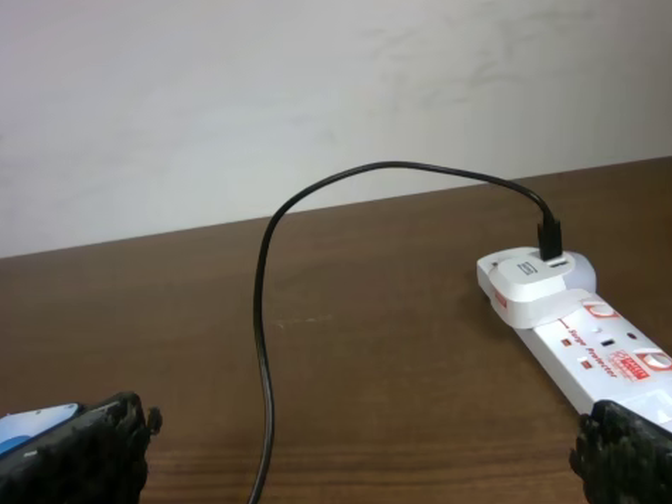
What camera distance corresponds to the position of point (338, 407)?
0.322 meters

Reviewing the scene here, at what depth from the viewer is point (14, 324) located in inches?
21.30

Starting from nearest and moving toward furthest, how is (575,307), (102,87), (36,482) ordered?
(36,482) < (575,307) < (102,87)

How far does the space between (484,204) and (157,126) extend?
42.8cm

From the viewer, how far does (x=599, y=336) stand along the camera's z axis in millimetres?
286

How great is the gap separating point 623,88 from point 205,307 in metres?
0.541

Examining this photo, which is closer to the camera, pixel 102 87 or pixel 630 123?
pixel 630 123

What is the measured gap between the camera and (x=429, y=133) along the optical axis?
576 millimetres

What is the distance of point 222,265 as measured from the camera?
556 mm

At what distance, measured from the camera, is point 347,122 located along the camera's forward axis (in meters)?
0.580

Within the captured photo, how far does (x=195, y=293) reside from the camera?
0.512 metres

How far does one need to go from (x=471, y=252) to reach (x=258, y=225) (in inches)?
11.97

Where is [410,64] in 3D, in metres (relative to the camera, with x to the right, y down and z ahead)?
(0.090, -0.223, 0.539)

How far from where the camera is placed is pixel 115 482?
8.7cm

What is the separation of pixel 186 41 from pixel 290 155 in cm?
17.9

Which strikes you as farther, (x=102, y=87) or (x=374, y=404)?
(x=102, y=87)

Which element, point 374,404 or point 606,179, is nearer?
point 374,404

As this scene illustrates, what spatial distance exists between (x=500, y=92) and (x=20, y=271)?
69.5cm

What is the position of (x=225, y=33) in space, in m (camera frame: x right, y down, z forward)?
(-0.128, -0.257, 0.546)

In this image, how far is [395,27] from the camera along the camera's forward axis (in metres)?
0.521

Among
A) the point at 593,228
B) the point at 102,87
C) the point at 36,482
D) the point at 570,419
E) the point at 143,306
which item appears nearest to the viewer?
the point at 36,482

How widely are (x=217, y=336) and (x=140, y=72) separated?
0.358 meters

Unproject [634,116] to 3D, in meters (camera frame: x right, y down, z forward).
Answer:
(0.368, -0.167, 0.535)
